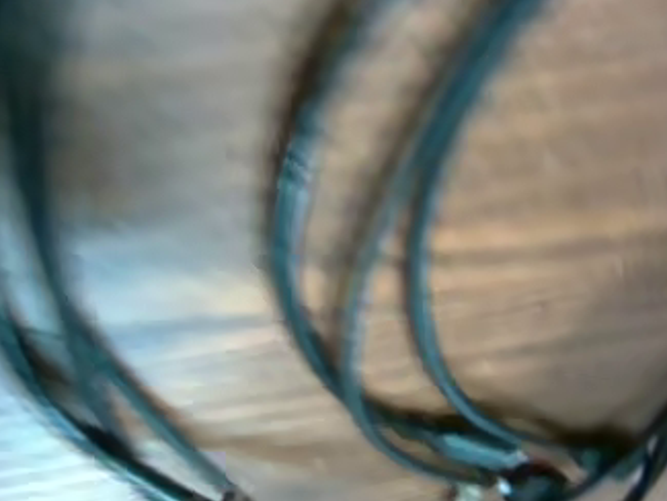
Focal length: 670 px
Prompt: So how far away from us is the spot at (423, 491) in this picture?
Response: 197mm

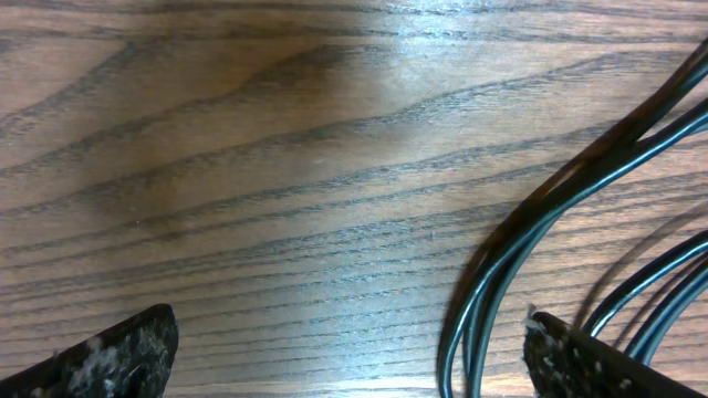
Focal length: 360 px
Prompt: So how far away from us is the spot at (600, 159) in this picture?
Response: 108mm

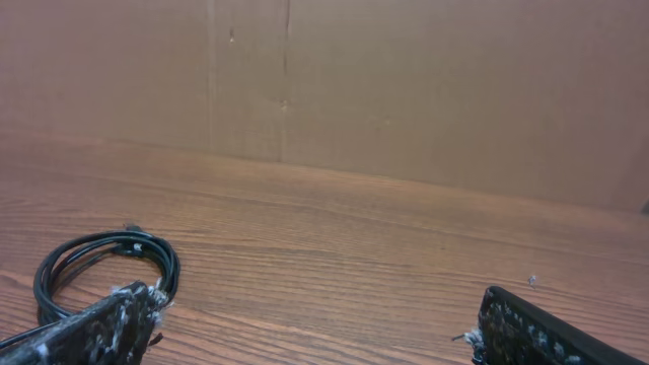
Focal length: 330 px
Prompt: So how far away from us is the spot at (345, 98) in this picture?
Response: 577mm

